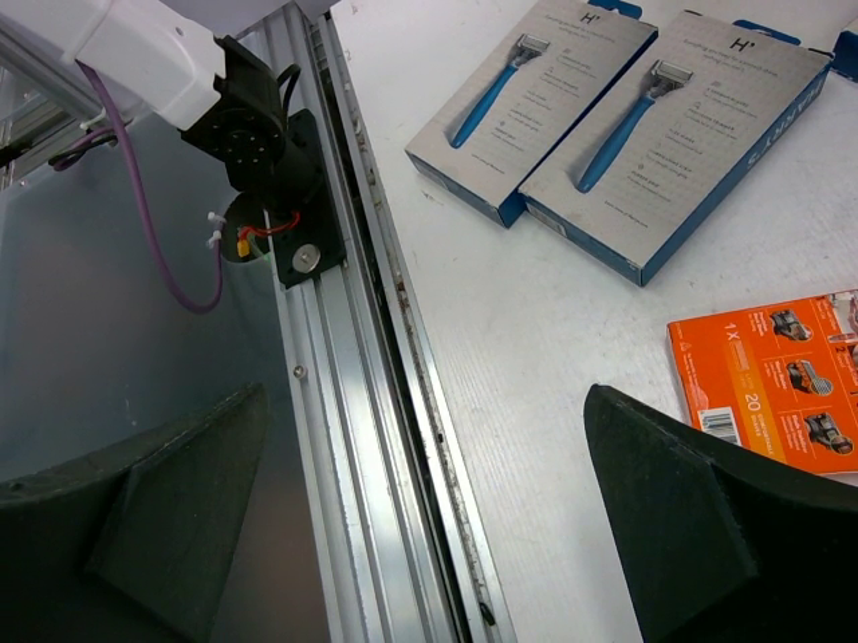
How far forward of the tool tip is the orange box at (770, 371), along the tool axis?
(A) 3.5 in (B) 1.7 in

A

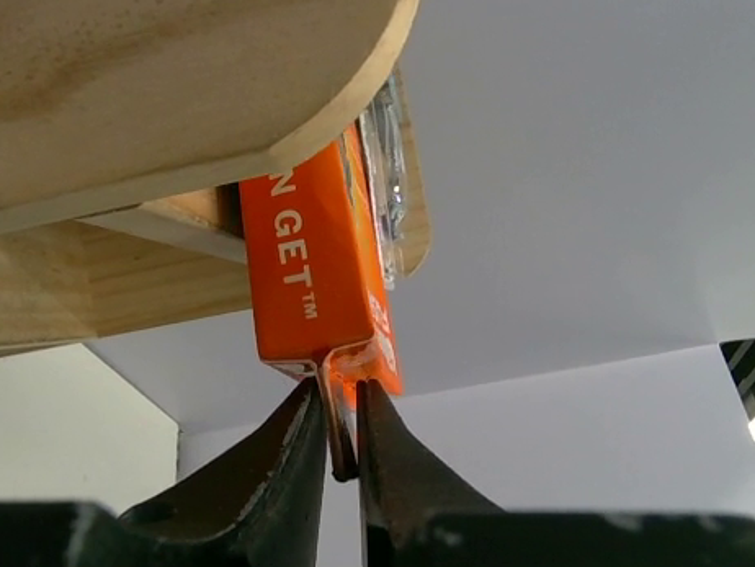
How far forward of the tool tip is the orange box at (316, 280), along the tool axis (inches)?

0.4 in

